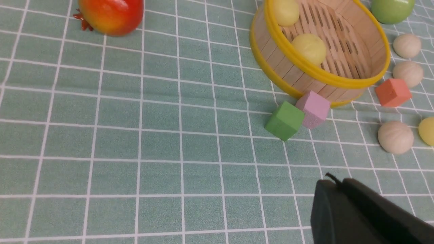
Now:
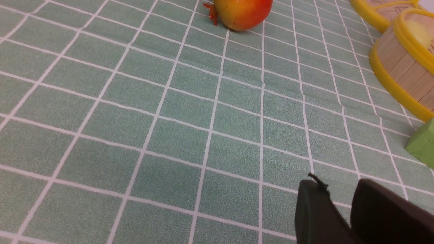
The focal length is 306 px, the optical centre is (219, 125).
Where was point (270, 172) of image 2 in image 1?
[145, 184]
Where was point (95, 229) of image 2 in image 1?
out of view
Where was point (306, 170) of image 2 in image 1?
[177, 173]
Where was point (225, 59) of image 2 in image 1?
[103, 72]
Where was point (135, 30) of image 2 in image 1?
[8, 62]
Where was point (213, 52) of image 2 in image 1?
[90, 66]
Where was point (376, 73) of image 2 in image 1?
[252, 50]
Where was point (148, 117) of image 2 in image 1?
[33, 162]
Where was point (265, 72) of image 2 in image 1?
[144, 77]
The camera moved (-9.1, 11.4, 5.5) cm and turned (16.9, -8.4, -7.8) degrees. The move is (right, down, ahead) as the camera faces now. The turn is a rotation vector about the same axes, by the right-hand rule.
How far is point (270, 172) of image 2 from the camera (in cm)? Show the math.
In image 1: (145, 184)
Lens distortion: small
Without the rotation = (145, 184) rotated by (-16.9, 8.4, 7.8) degrees = (172, 274)
Disparity in y = 274 − 172 = 102 px
Pixels from centre = 274 − 125 = 149 px
Depth = (focal length × move down − pixels from centre × move ahead) / disparity = (306 × 11.4 − 149 × 5.5) / 102 = (3488.4 − 819.5) / 102 = 2668.9 / 102 = 26.2 cm
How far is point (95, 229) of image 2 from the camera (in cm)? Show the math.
In image 1: out of view, so can't triangulate
Depth ≈ 18.8 cm
